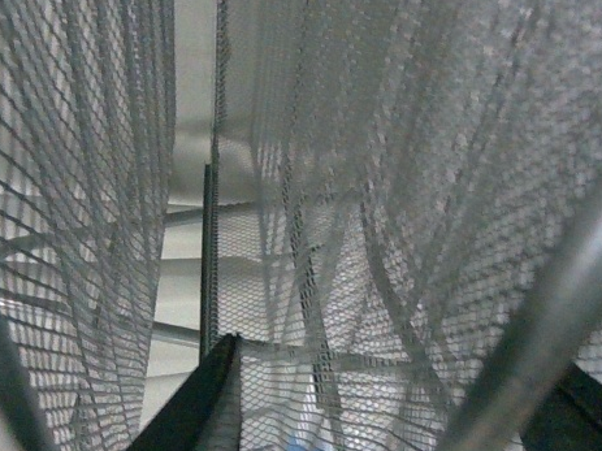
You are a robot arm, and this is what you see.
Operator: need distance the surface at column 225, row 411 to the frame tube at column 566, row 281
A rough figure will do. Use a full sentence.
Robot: The actual distance between the surface at column 225, row 411 and the frame tube at column 566, row 281 is close to 6 cm.
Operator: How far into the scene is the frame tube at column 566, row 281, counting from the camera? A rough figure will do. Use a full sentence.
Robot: From where the picture was taken, the frame tube at column 566, row 281 is about 9 cm away.
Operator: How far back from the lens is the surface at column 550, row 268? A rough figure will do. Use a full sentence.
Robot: In this image, the depth of the surface at column 550, row 268 is roughly 9 cm.
